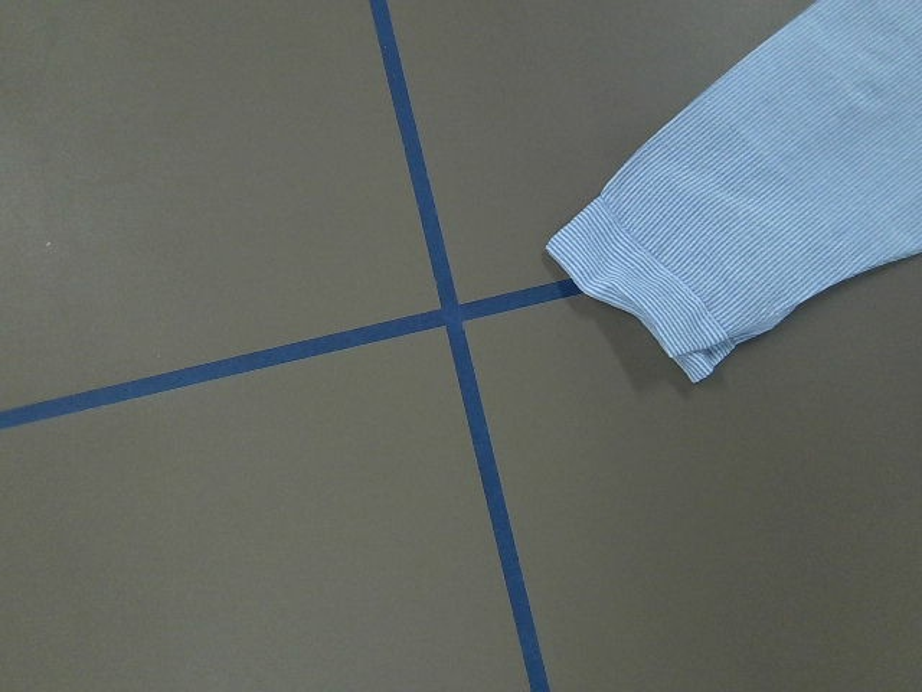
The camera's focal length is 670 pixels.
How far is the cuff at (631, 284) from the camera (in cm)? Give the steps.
Real span ~ 11.4 cm
Endpoints: (570, 222), (714, 368)
Apparent span = sqrt((714 - 570)**2 + (368 - 222)**2) = 205 px
Depth = focal length * real span / apparent span = 670 * 11.4 / 205 = 37.3 cm
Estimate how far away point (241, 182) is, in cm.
39.1
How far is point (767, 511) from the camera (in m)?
0.37
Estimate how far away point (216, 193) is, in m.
0.39
